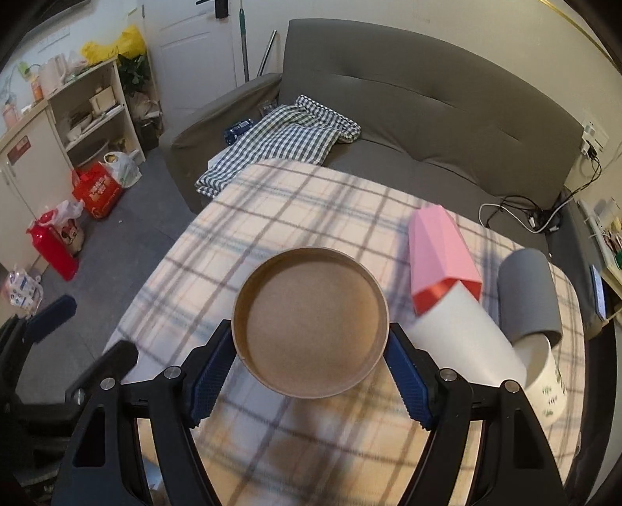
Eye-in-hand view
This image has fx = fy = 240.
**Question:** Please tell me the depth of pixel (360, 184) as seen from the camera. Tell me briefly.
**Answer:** 30.8 centimeters.

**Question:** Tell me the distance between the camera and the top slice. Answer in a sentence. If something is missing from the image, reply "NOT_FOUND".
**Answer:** NOT_FOUND

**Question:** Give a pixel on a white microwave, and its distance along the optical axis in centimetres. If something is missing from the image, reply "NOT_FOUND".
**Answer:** NOT_FOUND

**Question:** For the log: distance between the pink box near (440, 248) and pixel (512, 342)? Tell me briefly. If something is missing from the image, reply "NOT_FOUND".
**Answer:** Approximately 11.5 centimeters.

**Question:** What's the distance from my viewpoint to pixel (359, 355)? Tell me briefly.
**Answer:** Roughly 10.2 centimeters.

